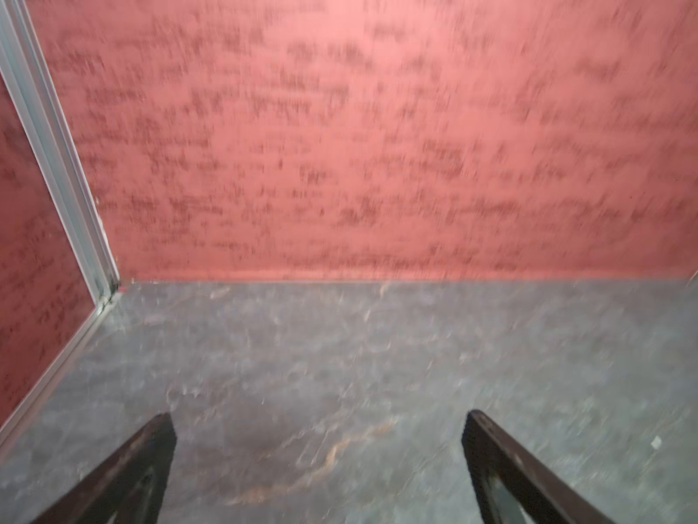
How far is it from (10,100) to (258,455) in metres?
0.474

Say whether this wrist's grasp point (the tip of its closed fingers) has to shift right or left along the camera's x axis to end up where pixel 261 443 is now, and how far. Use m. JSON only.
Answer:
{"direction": "left", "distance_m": 0.079}

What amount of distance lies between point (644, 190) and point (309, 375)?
655 millimetres

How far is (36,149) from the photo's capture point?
1.101ft

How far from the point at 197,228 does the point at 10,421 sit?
309 mm

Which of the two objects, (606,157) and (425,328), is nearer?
(425,328)

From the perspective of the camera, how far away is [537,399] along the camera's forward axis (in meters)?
0.378

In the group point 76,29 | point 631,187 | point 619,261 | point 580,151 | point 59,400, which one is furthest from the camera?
point 619,261

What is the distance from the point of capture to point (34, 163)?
33.8 centimetres

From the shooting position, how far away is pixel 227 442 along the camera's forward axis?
0.283 meters

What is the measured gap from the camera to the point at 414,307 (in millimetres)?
491

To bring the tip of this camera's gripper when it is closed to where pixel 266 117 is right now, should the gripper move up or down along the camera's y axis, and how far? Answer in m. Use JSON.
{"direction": "up", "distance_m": 0.238}

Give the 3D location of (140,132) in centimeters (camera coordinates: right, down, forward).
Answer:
(-29.1, -16.8, 37.8)

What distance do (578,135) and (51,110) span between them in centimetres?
74.9

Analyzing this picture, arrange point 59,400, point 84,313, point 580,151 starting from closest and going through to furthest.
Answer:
point 59,400 → point 84,313 → point 580,151

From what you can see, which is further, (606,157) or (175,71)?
(606,157)

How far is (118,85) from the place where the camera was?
1.141 feet

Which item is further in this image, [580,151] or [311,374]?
[580,151]

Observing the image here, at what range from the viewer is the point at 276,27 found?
0.350 m

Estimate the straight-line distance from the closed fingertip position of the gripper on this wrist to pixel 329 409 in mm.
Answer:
255

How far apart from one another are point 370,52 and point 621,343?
52.9cm

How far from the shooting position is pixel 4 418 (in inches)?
11.85

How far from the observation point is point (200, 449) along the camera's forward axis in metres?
0.273

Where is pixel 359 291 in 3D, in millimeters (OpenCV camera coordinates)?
(14, 47, 509)

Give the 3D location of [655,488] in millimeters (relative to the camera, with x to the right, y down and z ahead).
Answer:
(288, 201, 314)

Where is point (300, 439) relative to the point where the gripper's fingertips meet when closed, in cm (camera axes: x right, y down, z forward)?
(-4.0, 11.9, 20.1)

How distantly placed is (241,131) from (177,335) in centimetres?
28.0
